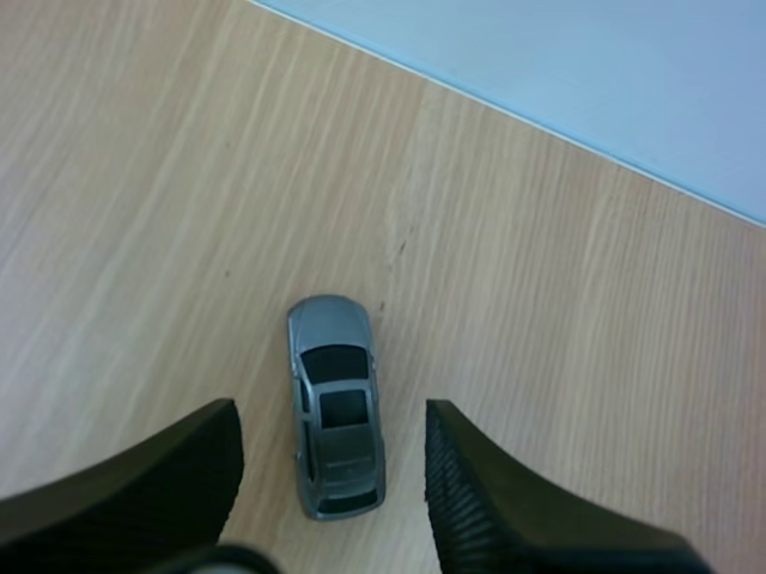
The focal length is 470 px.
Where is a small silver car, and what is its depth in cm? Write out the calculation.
Position in the image: (336, 413)
Edge pixels: (330, 296), (343, 517)
Span in the image = sqrt((343 - 330)**2 + (517 - 296)**2) = 221 px
Physical span ~ 6.7 cm
Depth = focal length * physical span / span in the image = 470 * 6.7 / 221 = 14.2 cm
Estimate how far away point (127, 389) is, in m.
0.139
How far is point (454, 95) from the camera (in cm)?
18.5
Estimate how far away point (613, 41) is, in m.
0.178
